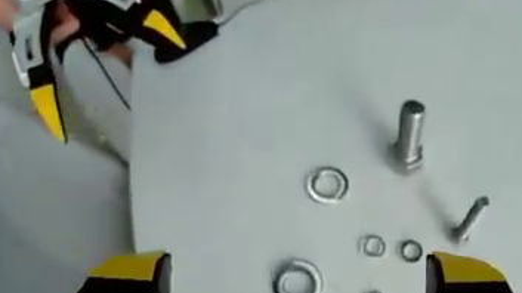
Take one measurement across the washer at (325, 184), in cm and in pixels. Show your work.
Physical size ≈ 3.5 cm
Opposite edges: (306, 184), (348, 184)
Size in the image = 348 - 306 = 42 px
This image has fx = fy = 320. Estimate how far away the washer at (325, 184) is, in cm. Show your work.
Distance from the camera = focal length · physical size / size in the image = 320 · 3.5 / 42 = 26.7 cm
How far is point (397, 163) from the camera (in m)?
0.25
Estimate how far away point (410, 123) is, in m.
0.21
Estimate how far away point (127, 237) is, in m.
0.27
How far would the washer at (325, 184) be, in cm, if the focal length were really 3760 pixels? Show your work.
Distance from the camera = focal length · physical size / size in the image = 3760 · 3.5 / 42 = 313.3 cm
